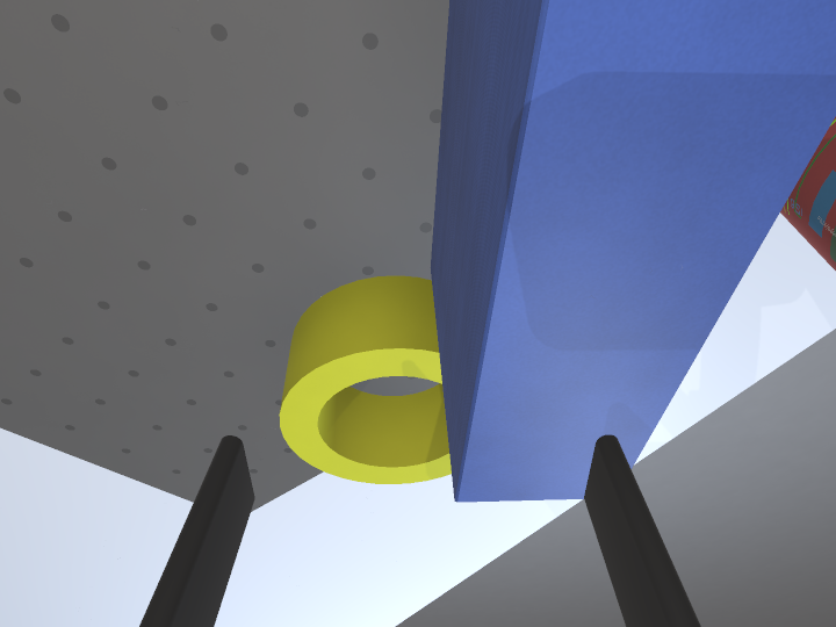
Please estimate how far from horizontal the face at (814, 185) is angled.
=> 90°
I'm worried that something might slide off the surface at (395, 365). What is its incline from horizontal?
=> 0°
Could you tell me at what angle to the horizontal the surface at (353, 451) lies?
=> 90°
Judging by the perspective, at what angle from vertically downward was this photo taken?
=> 44°
